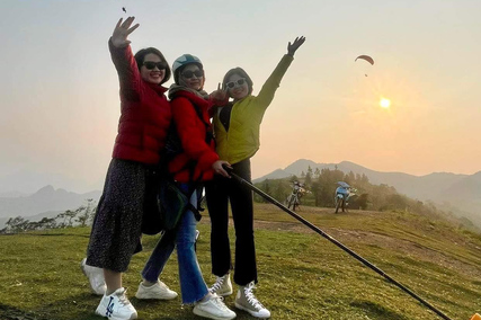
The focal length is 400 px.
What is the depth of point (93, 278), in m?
3.742
